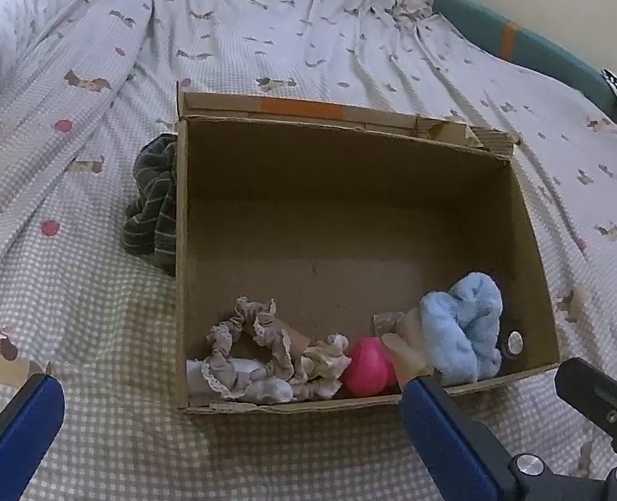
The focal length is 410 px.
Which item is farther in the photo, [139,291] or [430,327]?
[139,291]

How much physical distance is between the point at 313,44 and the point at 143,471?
38.89 inches

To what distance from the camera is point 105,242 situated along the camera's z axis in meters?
0.347

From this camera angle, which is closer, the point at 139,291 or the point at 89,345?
the point at 89,345

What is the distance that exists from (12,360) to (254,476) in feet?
0.639

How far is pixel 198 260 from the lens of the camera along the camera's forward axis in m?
0.315

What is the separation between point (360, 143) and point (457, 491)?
0.253 m

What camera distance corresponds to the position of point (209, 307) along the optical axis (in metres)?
0.301

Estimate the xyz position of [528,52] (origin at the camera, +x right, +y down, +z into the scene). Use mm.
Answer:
(757, -636, 1085)

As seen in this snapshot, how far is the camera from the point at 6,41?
15.00 inches

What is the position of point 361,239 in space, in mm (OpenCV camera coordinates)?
(48, -9, 365)

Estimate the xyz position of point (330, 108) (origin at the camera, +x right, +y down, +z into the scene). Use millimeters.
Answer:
(29, -163, 451)

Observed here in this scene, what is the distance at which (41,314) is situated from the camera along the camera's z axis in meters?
0.272

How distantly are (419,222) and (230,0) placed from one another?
0.949m

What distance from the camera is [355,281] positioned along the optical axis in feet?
1.136

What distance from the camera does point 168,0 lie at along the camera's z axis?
876 mm

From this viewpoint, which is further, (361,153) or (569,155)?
(569,155)

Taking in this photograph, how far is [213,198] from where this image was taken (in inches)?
13.15

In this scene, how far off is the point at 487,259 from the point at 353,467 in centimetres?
22.3

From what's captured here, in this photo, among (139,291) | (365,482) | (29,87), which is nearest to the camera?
(365,482)

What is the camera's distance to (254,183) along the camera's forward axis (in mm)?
323

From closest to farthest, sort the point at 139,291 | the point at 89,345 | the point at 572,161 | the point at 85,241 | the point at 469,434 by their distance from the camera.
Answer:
the point at 469,434 → the point at 89,345 → the point at 139,291 → the point at 85,241 → the point at 572,161

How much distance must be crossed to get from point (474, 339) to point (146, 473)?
24.9 centimetres
